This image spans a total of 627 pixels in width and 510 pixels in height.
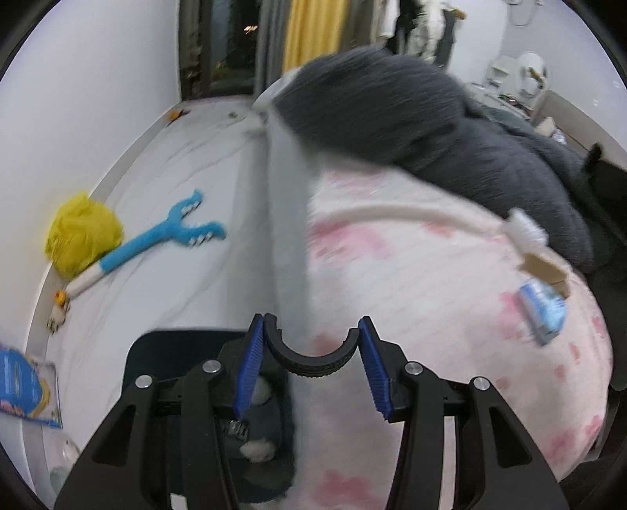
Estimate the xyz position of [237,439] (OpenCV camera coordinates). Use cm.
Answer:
(-15.4, 37.0, 37.9)

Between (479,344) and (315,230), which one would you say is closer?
(479,344)

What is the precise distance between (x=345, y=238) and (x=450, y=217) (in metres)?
0.102

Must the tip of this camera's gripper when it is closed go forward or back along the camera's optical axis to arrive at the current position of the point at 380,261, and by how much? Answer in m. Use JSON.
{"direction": "forward", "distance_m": 0.041}

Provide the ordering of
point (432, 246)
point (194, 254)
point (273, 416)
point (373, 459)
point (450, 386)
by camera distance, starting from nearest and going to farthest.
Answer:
point (450, 386), point (373, 459), point (432, 246), point (273, 416), point (194, 254)

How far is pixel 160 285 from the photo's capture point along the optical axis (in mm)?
601

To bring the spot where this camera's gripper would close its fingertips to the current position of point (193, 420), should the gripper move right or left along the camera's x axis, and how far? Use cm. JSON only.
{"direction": "left", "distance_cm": 3.2}

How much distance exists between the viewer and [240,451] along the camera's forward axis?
355mm

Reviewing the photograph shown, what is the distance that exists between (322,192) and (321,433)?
0.207m

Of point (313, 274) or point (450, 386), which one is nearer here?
point (450, 386)

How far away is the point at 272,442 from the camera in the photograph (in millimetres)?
381

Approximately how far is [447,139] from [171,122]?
1963mm

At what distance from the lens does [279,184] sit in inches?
15.47

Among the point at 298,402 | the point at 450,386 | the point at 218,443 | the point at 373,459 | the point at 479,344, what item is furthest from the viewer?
the point at 298,402

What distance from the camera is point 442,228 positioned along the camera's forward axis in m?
0.192

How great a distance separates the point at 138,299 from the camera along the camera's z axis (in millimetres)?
562

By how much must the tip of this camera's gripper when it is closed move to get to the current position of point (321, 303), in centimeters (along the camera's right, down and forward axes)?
(0.8, -0.3, 4.6)

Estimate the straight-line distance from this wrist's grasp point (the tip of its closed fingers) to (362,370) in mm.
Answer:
44

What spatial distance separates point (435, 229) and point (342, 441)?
7.14 inches

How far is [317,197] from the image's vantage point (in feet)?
0.675

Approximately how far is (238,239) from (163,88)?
1.596 metres

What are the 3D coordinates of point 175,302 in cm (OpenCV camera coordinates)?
(-37.3, 11.5, 58.0)

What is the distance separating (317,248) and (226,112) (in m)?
1.840

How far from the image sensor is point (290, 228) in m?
0.282

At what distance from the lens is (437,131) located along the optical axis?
20.4 centimetres

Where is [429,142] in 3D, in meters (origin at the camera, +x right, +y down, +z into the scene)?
(0.126, -0.126, 0.214)
